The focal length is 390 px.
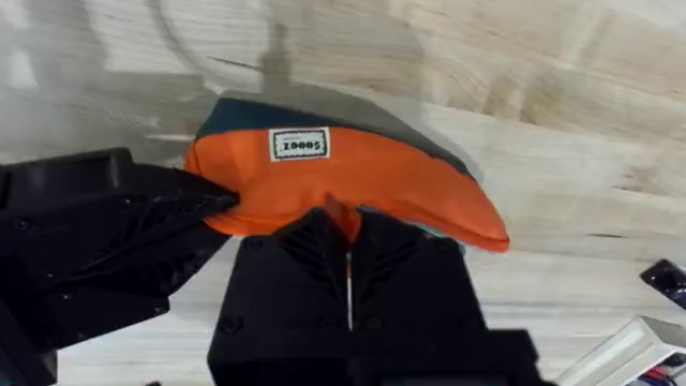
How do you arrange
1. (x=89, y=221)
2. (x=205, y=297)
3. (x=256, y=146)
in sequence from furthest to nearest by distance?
(x=205, y=297), (x=256, y=146), (x=89, y=221)

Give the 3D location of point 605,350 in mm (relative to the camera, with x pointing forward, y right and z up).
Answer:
(562, 370, -234)

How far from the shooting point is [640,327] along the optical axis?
20.81 inches

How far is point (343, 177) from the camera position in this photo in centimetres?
23.9

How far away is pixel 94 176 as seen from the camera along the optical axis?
0.552 feet

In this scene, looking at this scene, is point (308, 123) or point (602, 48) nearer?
point (308, 123)

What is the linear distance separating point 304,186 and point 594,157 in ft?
0.89

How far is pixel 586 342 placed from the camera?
55.3cm

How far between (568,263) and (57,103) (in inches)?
19.15

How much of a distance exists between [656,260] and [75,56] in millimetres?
592

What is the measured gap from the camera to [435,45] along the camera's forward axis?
0.864 ft

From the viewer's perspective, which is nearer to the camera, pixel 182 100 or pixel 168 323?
pixel 182 100

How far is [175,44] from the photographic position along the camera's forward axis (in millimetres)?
236

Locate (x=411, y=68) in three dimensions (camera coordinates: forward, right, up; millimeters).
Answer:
(270, 44, 82)

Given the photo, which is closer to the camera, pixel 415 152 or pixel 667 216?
pixel 415 152

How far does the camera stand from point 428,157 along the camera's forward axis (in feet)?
0.90

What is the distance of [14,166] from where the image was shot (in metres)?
0.16

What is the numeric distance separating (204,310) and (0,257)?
245 millimetres

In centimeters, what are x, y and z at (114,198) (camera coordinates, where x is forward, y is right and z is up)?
(16.5, -9.8, -0.5)

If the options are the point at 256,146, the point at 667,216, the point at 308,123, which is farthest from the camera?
the point at 667,216

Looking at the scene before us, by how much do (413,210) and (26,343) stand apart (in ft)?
0.65

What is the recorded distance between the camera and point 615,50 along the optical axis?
28.8cm

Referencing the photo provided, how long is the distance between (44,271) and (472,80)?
27.3cm
